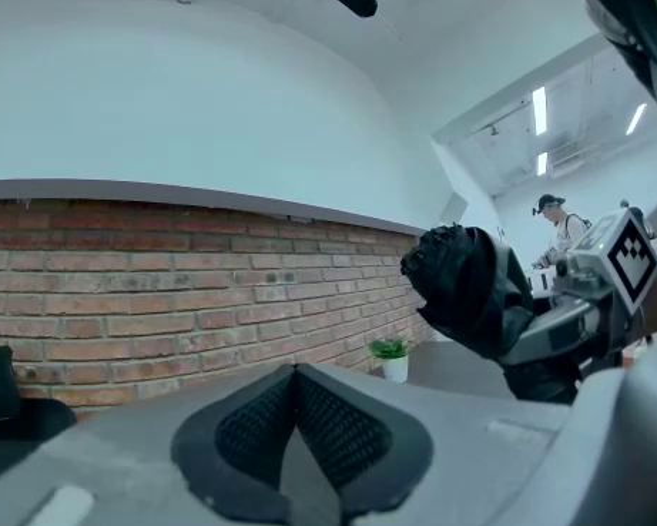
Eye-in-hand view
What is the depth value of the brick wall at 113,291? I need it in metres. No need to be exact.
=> 0.37
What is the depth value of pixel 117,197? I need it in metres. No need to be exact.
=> 0.37
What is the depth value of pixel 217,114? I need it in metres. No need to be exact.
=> 0.54
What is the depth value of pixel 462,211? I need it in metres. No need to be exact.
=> 1.50
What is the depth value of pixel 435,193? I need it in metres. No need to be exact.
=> 1.34
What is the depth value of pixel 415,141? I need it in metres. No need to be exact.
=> 1.43
